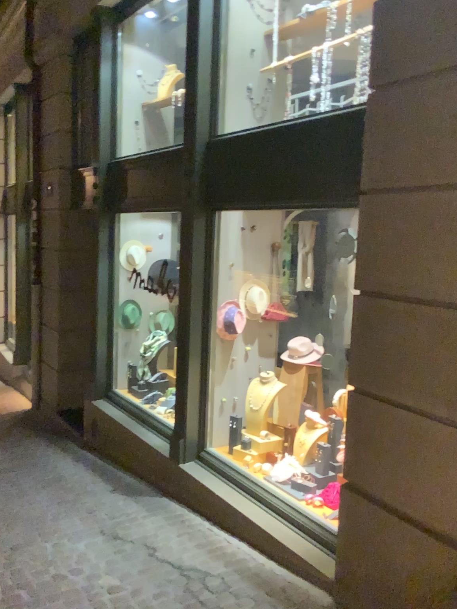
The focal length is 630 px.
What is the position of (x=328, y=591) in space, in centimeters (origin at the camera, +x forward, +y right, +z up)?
(318, 50, -145)

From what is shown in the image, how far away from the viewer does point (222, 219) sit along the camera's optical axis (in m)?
4.66

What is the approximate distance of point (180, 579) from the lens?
3.39 meters

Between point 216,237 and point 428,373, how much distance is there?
236 centimetres

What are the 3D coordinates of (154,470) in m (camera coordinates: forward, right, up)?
(4.83, -0.57, -1.28)

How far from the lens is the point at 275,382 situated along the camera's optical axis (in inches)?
187

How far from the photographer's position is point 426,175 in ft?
8.56

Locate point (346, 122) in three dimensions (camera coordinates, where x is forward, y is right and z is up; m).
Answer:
(3.30, 0.62, 0.96)

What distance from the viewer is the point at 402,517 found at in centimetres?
278

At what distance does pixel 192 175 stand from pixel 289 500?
2.28 meters

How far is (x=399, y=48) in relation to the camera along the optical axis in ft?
8.92

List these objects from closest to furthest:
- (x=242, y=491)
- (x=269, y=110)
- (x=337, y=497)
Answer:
(x=337, y=497)
(x=242, y=491)
(x=269, y=110)

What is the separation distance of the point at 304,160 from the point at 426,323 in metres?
1.35

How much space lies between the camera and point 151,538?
3913 millimetres

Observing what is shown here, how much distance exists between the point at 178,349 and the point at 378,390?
80.5 inches

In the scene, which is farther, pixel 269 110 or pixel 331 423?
pixel 269 110

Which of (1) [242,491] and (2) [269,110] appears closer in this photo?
(1) [242,491]

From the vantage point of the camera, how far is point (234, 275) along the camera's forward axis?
479 cm

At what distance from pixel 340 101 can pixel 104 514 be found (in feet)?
10.2

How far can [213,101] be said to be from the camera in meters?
4.44

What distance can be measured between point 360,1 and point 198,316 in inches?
91.9

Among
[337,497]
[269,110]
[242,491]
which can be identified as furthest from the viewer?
[269,110]
